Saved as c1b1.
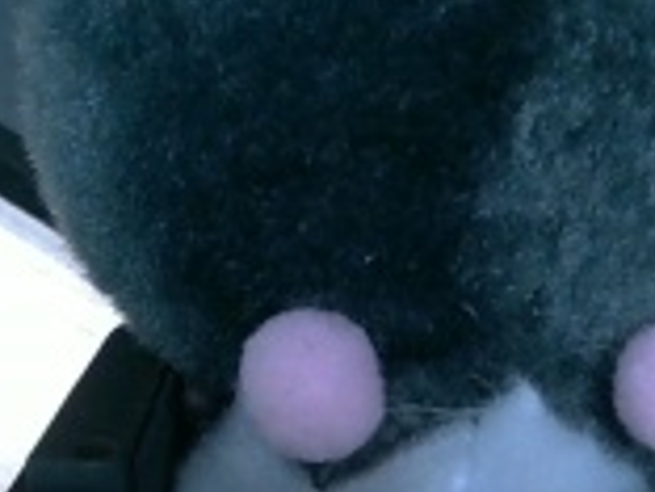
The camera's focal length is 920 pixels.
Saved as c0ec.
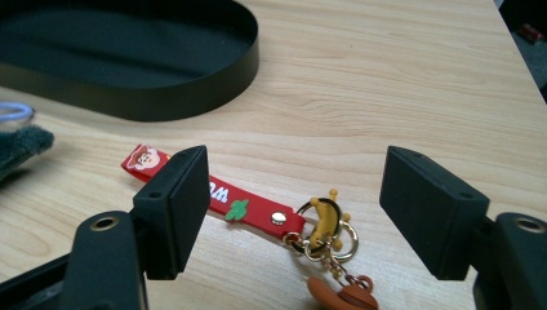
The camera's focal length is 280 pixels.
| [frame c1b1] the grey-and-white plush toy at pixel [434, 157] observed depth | 6 cm. |
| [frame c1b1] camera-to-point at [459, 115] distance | 5 cm. |
